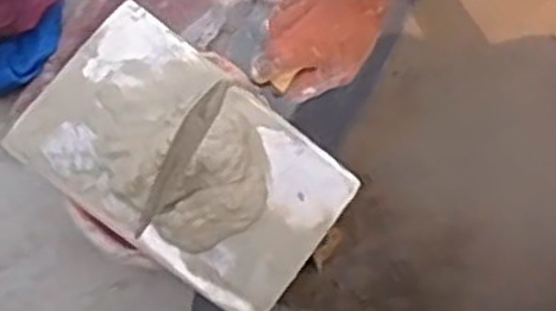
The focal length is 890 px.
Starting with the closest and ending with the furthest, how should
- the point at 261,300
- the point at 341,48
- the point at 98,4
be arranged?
the point at 341,48 < the point at 261,300 < the point at 98,4

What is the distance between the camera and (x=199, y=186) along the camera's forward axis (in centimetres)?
90.1

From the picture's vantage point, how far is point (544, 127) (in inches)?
84.97

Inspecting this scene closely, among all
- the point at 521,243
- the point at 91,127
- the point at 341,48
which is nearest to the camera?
the point at 341,48

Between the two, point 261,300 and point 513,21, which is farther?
point 513,21

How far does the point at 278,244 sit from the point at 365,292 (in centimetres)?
119.6

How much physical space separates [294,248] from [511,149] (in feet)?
4.546

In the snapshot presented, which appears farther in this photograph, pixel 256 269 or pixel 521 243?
pixel 521 243

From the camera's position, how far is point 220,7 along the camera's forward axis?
127.1 cm

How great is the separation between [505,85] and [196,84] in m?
1.398

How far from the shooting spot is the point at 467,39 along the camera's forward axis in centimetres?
222.2

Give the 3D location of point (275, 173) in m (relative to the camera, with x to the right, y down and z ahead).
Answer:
(-0.002, 0.018, 0.920)

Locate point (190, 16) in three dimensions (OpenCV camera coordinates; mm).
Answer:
(-126, -201, 1264)

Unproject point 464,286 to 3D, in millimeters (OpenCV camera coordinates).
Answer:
(428, 299, 2065)

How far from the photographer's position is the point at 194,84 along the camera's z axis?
97.2 centimetres

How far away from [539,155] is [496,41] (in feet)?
1.010

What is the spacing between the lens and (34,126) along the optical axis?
975 mm

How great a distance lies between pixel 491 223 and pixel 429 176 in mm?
181

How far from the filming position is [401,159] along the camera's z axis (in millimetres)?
2174

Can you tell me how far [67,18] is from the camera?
1216 mm

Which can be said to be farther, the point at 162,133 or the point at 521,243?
the point at 521,243

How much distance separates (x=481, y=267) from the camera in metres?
2.083

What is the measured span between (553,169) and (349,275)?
0.558 metres
